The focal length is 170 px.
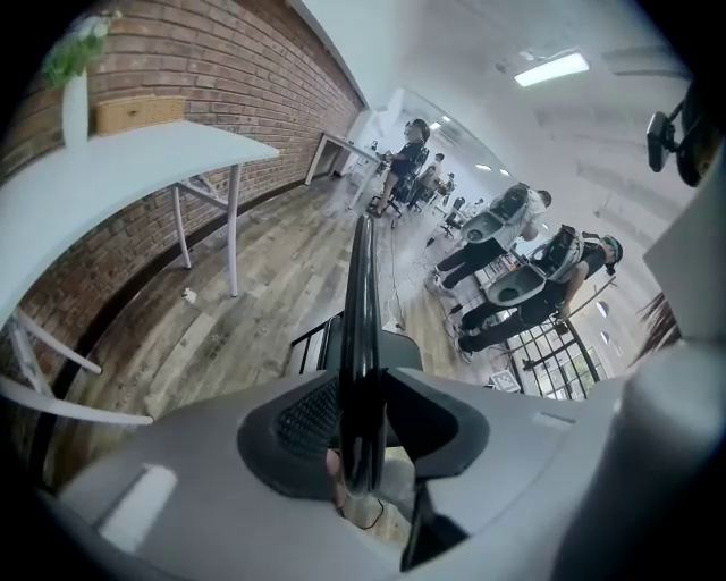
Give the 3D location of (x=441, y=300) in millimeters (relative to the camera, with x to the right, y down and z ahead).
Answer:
(939, 164, 1911)

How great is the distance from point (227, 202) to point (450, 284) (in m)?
2.370

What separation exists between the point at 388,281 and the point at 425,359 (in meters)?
0.747

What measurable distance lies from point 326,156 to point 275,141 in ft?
5.038

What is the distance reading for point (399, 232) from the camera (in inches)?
104.80

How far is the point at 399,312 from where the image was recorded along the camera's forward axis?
1389 millimetres

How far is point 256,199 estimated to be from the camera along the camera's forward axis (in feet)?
4.217

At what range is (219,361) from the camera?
58.2 centimetres

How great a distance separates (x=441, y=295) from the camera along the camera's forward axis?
78.34 inches

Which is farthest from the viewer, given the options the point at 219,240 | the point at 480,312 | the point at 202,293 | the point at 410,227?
the point at 410,227

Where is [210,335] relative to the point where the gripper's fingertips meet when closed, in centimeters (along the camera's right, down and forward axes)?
(-70.4, 17.2, 51.0)

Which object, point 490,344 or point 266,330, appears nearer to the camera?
point 266,330

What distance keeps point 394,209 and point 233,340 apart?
11.735 ft

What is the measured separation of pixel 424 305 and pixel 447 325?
32.9 centimetres

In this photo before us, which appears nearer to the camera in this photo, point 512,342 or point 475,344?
point 475,344

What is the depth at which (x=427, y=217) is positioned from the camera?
14.756ft

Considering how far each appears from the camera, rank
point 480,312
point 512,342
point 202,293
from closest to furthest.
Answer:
point 202,293 → point 480,312 → point 512,342

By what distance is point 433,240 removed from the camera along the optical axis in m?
3.436

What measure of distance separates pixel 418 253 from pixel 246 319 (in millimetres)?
2297

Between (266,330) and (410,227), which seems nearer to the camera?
(266,330)

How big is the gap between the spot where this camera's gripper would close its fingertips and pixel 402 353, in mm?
541

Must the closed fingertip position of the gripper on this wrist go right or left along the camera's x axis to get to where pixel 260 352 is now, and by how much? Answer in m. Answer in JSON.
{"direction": "left", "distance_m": 0.484}

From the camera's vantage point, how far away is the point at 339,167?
293.6 cm

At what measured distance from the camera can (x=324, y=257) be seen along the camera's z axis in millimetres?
1364

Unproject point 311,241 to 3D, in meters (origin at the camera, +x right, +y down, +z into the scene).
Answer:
(-0.433, -0.386, 1.406)

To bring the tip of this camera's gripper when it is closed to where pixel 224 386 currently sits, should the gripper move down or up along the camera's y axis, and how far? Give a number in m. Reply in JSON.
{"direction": "down", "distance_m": 0.361}

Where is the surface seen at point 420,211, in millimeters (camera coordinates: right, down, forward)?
(1653, -2128, 4516)
